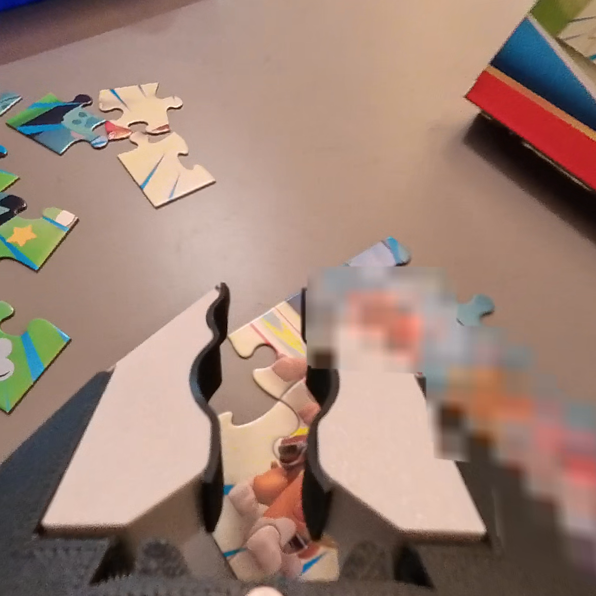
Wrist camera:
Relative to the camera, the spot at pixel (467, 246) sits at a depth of 10 inches.
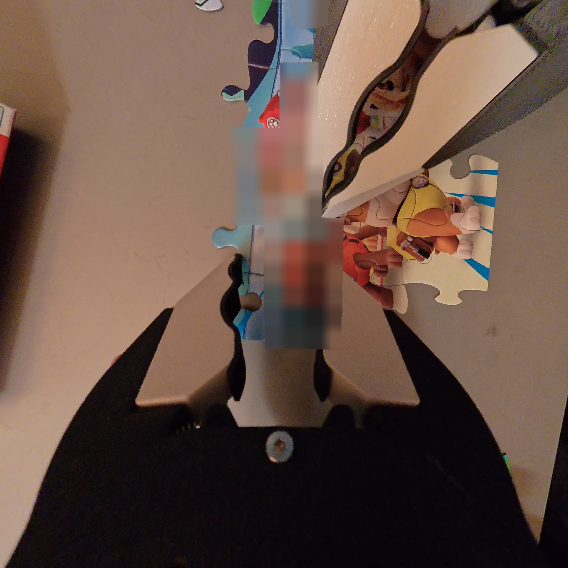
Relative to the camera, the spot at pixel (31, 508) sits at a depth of 6 inches.
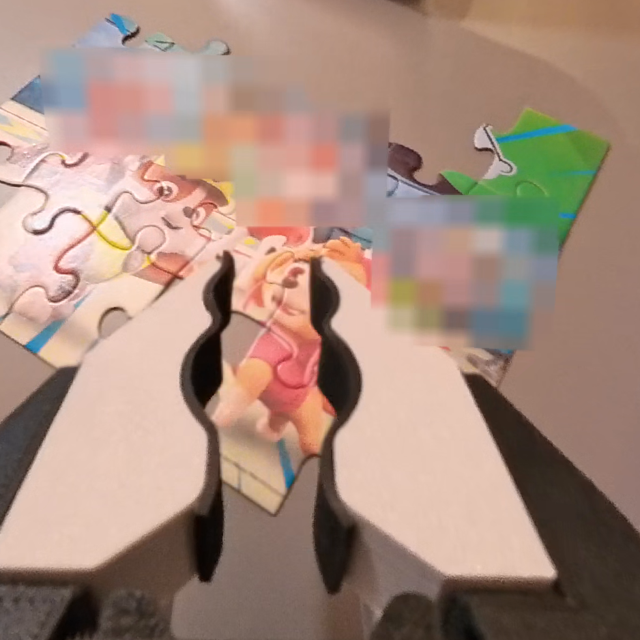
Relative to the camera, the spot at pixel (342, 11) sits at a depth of 12 inches.
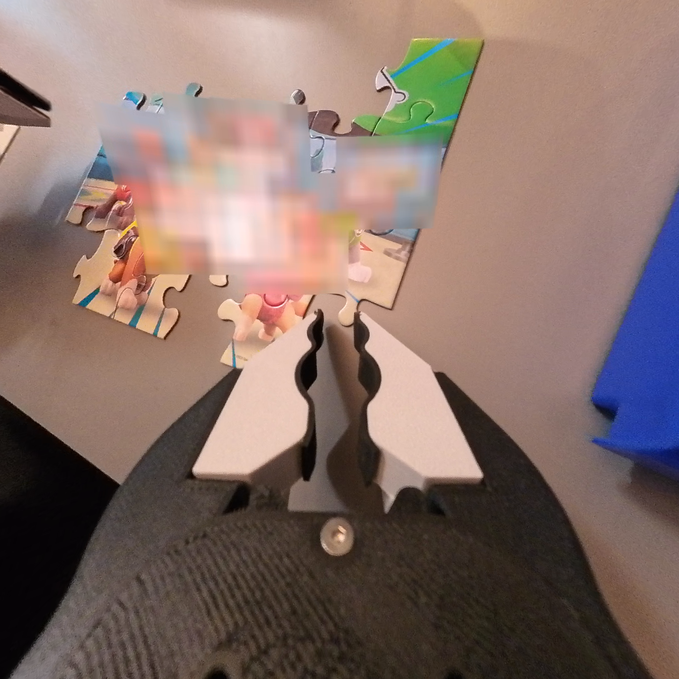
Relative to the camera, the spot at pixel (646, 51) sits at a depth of 6 inches.
